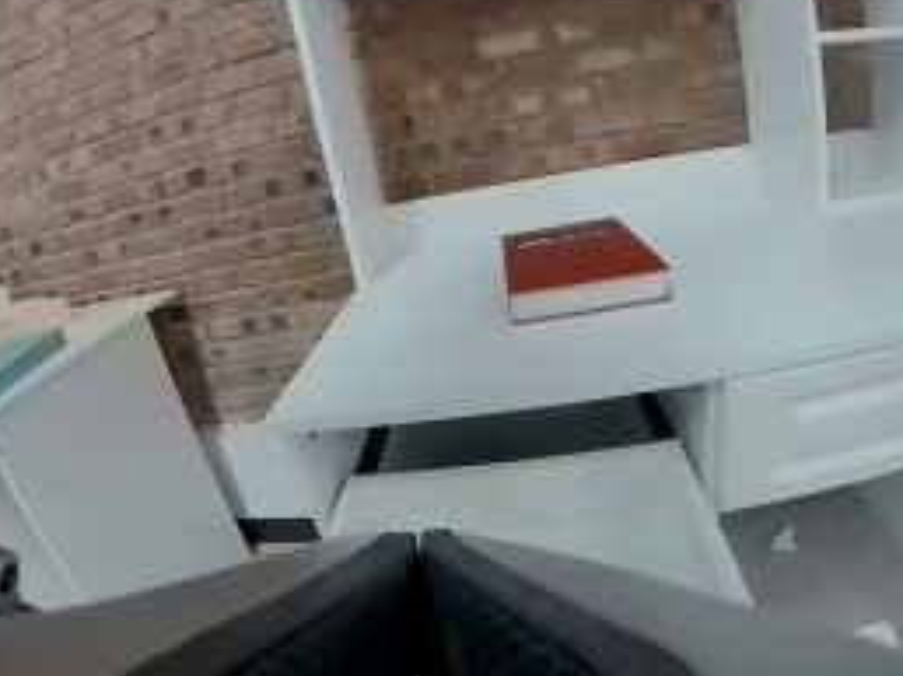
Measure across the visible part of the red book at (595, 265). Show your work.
Real size: about 17.4 cm
Edge pixels: (505, 281), (656, 255)
Size in pixels = sqrt((656 - 505)^2 + (281 - 255)^2) = 153 px
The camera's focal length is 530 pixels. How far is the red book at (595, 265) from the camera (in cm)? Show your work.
Distance from the camera = focal length * real size / size in pixels = 530 * 17.4 / 153 = 60.3 cm
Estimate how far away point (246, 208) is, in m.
1.108
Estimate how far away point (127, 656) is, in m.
0.053
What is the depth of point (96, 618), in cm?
6.1
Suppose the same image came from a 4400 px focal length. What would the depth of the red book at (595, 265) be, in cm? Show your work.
Distance from the camera = focal length * real size / size in pixels = 4400 * 17.4 / 153 = 500.4 cm
